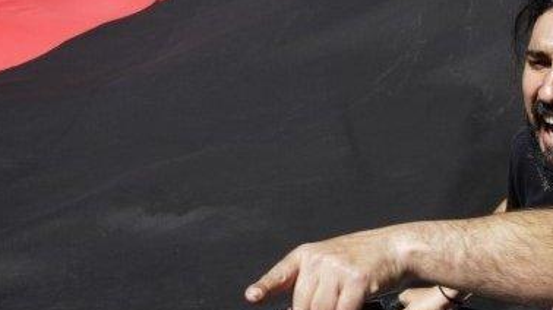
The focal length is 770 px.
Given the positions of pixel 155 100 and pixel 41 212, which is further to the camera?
pixel 155 100

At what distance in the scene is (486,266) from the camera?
48.2 inches

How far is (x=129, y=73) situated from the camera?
4057 mm

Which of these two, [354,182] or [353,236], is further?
[354,182]

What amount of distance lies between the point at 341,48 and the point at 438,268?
2.47m

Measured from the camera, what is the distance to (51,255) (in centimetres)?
271

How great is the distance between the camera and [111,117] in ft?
11.7

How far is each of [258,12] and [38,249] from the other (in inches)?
84.4

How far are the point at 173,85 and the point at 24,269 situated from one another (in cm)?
133

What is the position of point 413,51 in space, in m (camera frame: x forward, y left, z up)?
(3.32, -0.58, 0.44)

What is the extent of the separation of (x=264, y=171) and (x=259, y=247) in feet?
1.29

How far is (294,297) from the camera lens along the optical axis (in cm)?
114

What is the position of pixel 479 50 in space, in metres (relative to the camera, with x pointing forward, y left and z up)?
(3.16, -0.82, 0.43)

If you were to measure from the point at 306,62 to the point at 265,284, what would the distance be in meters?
2.52

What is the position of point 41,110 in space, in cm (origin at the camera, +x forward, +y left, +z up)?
(379, 116, 22)

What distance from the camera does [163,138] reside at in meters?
3.29

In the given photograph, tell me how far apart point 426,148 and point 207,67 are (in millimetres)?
1357

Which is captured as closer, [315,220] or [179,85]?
[315,220]

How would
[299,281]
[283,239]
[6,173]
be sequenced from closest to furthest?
[299,281] < [283,239] < [6,173]

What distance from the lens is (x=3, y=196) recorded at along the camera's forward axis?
311 cm

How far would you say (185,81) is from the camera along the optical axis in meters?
3.72

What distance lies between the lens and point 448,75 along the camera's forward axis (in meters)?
3.12

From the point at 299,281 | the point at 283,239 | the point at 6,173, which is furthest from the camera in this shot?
the point at 6,173
